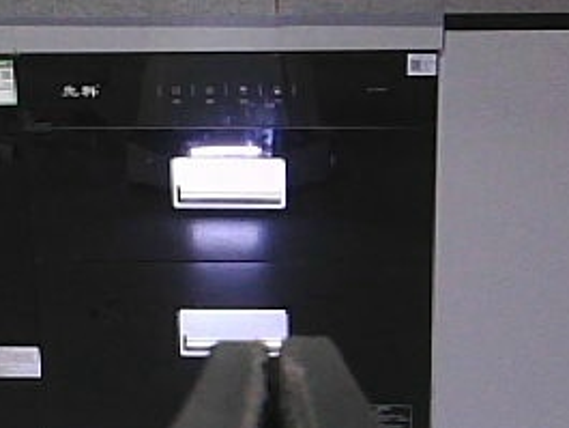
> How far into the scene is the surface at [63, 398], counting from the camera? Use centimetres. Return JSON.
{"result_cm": 164.9}
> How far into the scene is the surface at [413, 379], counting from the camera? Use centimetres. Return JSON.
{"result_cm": 161.0}
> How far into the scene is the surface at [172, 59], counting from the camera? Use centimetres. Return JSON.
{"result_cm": 144.6}
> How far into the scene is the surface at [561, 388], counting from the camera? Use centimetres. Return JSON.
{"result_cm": 159.8}
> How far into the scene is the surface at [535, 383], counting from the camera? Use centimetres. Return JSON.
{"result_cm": 159.8}
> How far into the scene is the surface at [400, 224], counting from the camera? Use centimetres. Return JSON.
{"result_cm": 151.8}
